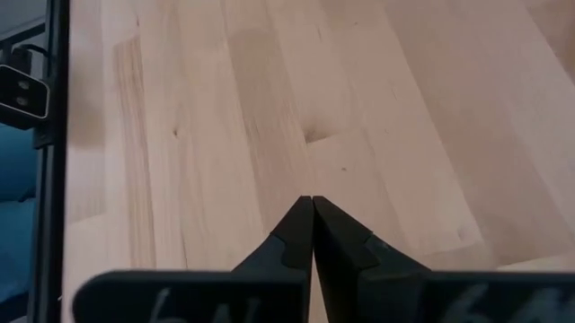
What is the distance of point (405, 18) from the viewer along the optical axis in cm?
24.1

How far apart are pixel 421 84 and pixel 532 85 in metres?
0.07

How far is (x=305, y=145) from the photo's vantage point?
0.756ft

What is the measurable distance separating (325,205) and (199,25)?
0.868 feet

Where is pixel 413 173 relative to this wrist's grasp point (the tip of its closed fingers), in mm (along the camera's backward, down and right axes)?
(-97, -10, 81)

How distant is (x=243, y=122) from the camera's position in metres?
0.25

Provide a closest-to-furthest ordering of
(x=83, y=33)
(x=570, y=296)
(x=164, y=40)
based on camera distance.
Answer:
(x=570, y=296) → (x=164, y=40) → (x=83, y=33)

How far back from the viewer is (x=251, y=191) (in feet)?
0.76

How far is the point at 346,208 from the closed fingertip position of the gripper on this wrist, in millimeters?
107

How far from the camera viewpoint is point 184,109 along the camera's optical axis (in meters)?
0.27

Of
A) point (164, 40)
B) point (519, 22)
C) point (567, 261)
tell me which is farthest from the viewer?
point (164, 40)

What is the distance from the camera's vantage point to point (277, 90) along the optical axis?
250 millimetres

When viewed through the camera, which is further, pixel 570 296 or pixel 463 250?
pixel 463 250

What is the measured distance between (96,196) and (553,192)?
0.35 metres

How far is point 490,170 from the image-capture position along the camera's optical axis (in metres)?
0.20

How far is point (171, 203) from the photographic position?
244 millimetres

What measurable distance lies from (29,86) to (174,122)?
0.496ft

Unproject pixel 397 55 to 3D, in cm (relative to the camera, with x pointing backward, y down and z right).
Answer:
(-23.3, -8.6, 9.1)

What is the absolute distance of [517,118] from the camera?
200mm

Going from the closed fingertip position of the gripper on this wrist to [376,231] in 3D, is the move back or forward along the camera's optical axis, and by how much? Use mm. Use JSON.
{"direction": "forward", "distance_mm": 92}

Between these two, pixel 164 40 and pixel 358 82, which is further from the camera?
pixel 164 40

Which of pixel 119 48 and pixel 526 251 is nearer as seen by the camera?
pixel 526 251

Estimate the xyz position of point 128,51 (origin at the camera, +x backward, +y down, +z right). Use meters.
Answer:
(-0.305, -0.117, -0.167)

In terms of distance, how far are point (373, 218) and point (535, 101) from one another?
13.9 centimetres

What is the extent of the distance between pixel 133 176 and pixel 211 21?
0.552 feet

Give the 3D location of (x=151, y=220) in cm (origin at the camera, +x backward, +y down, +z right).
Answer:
(-24.4, 5.0, -11.3)

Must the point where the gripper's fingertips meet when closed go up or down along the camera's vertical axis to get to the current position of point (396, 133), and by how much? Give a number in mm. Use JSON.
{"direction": "up", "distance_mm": 40}
